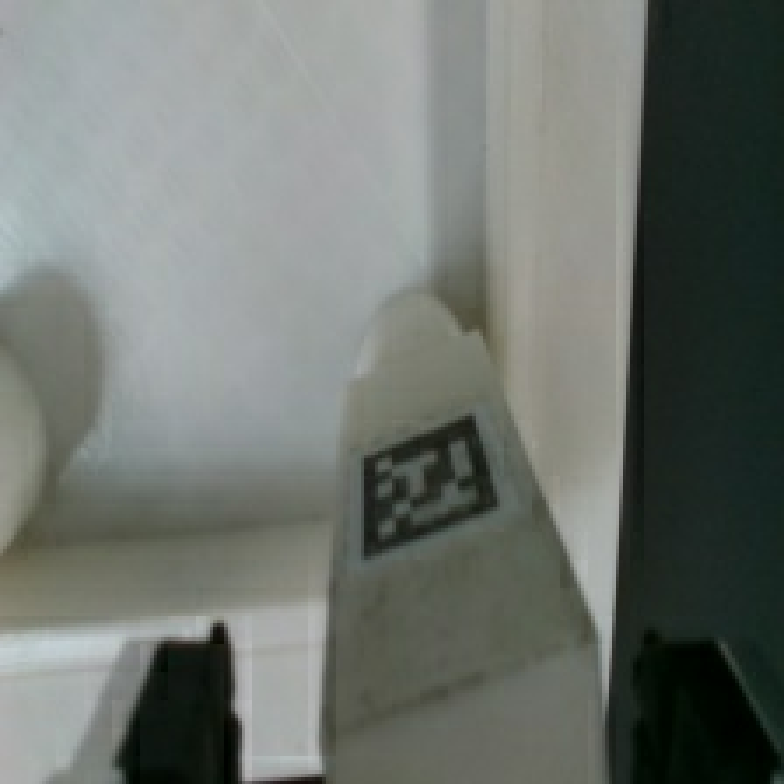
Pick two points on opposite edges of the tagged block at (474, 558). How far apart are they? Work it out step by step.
Physical size ≈ 3.2 cm
Opposite edges: (334, 558), (565, 558)
Apparent size = 565 - 334 = 231 px
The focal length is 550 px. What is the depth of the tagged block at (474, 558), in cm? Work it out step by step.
Distance from the camera = focal length × physical size / apparent size = 550 × 3.2 / 231 = 7.6 cm
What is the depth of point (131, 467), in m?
0.151
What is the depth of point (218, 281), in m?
0.143
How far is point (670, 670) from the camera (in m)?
0.079
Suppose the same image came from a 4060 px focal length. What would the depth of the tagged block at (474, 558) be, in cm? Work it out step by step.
Distance from the camera = focal length × physical size / apparent size = 4060 × 3.2 / 231 = 56.2 cm
